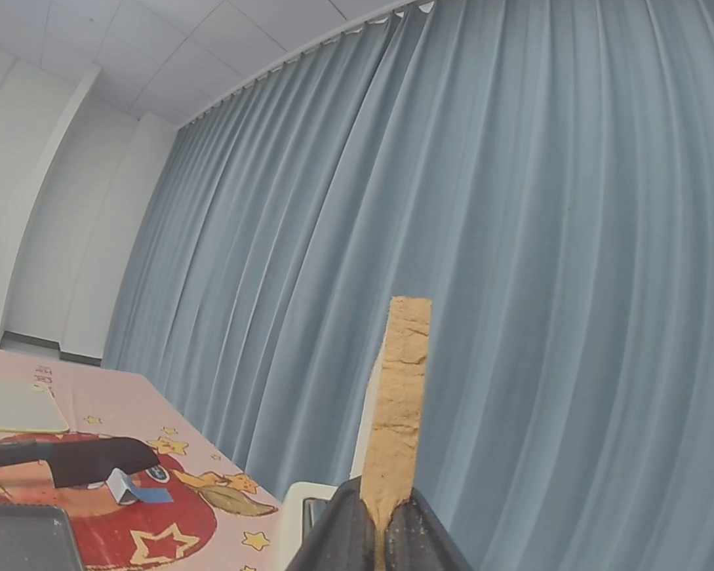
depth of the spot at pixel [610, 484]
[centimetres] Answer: 56.3 centimetres
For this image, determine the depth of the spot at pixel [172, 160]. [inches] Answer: 136.4 inches
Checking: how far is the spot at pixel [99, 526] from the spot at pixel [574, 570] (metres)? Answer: 0.926 metres
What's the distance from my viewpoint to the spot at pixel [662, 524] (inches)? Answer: 18.1 inches
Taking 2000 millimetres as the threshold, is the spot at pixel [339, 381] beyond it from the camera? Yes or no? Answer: no
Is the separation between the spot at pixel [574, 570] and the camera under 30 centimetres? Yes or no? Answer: no
